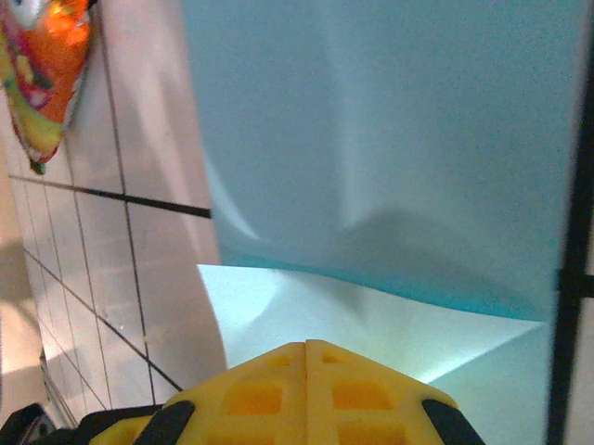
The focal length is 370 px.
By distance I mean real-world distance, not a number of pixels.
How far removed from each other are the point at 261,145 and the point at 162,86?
6.5cm

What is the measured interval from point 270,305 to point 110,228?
15.2 centimetres

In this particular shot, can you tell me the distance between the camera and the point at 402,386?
0.219 ft

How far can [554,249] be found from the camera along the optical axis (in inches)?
2.48

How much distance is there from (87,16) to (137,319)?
0.164 meters

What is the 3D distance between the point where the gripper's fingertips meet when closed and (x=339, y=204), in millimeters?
41

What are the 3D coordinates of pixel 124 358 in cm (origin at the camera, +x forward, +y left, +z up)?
(25.6, 12.1, -9.3)

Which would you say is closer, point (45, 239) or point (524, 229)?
point (524, 229)

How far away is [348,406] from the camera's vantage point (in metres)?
0.072

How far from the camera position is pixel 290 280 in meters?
0.113

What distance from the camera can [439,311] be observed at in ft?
0.265

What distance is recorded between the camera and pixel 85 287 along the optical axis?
29.8 cm

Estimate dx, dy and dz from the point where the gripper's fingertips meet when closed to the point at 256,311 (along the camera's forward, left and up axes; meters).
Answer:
(0.034, 0.016, 0.005)

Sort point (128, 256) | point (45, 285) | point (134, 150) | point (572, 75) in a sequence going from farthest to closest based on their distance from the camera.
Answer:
1. point (45, 285)
2. point (128, 256)
3. point (134, 150)
4. point (572, 75)

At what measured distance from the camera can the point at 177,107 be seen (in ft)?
0.471

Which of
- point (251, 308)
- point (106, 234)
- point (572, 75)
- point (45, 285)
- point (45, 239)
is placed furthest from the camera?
point (45, 285)

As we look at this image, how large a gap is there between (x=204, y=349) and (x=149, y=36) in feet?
0.447

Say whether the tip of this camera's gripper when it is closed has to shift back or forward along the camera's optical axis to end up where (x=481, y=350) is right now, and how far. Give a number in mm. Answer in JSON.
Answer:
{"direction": "back", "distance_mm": 17}

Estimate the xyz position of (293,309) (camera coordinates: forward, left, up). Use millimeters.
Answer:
(114, 1, -26)

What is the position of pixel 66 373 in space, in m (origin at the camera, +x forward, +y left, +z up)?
(0.444, 0.282, -0.180)

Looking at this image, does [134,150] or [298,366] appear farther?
[134,150]

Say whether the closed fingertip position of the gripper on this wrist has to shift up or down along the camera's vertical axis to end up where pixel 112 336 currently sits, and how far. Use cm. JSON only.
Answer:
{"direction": "down", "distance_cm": 4.6}

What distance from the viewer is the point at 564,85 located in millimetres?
58

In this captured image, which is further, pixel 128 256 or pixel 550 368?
pixel 128 256

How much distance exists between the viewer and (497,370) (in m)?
0.074
